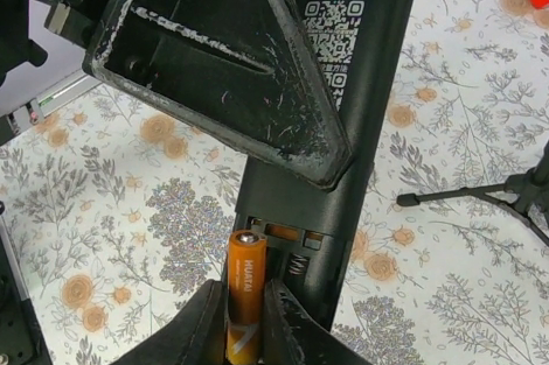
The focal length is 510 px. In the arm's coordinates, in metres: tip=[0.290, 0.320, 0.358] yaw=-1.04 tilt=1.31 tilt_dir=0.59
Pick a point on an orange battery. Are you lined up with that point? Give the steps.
Orange battery: pixel (244, 262)
Going straight down, the gripper lands at: (242, 289)
Error right in the picture ≈ 0.005 m
Error up in the picture ≈ 0.002 m
Picture right, in the arm's axes = (cos(yaw), sin(yaw)) = (cos(-1.04), sin(-1.04)) = (0.506, -0.862)
Picture up, in the arm's axes = (-sin(yaw), cos(yaw)) = (0.862, 0.506)
Move = error right × picture right + error up × picture up = 0.005 × (0.506, -0.862) + 0.002 × (0.862, 0.506) = (0.004, -0.003) m
New position = tip + move = (0.290, 0.320) + (0.004, -0.003) = (0.294, 0.317) m
Distance to move = √(0.004² + (-0.003)²) = 0.005 m
Lined up (within 0.02 m)? 0.005 < 0.02, so yes
